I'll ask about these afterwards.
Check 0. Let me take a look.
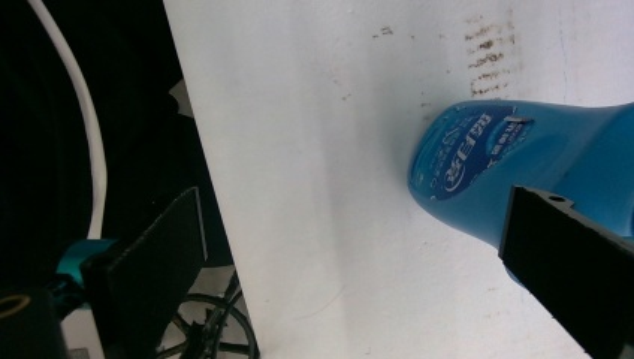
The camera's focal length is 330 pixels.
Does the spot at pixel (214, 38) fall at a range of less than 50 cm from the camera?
yes
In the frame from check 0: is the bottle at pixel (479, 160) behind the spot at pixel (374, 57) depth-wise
no
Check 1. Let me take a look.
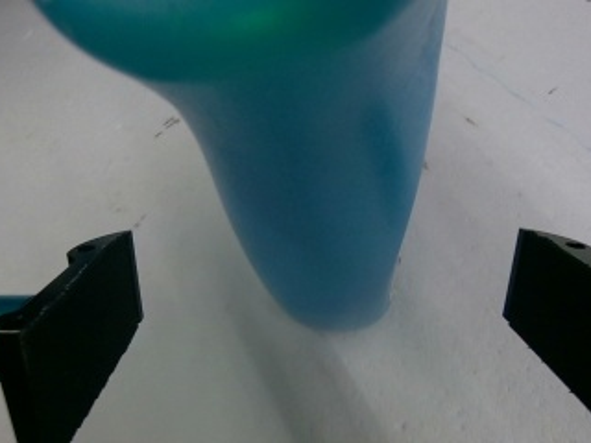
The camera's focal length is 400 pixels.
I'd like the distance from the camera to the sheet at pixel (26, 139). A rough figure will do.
It's roughly 23 cm from the lens.
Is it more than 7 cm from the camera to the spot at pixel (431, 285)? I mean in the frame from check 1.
yes
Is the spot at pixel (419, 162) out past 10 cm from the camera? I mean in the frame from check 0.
yes
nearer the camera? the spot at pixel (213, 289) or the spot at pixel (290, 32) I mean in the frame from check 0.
Going with the spot at pixel (290, 32).
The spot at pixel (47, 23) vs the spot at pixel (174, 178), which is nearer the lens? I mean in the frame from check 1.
That would be the spot at pixel (174, 178).
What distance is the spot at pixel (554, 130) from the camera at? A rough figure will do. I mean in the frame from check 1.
Roughly 18 cm.
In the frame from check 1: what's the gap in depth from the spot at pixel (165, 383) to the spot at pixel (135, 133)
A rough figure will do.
The spot at pixel (135, 133) is farther by 6 cm.
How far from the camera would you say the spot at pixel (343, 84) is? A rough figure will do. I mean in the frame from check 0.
The depth is 26 cm.
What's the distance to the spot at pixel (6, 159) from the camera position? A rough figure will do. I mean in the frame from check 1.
22 cm or so.
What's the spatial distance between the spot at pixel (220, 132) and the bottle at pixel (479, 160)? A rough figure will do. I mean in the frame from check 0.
It's about 19 cm.
